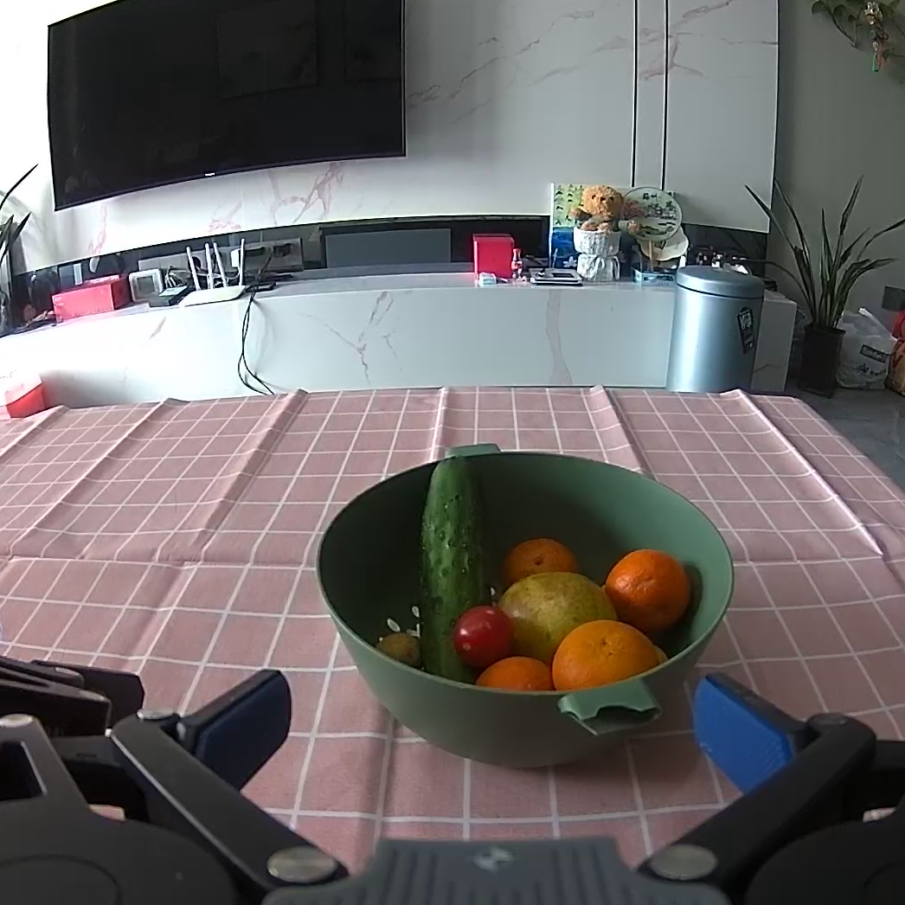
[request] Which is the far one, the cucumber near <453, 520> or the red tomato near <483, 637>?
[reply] cucumber
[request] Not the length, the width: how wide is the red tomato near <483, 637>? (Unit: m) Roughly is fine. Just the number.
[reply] 0.03
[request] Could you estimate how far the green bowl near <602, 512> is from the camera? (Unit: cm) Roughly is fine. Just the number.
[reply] 38
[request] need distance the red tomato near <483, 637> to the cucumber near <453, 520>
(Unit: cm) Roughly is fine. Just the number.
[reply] 8
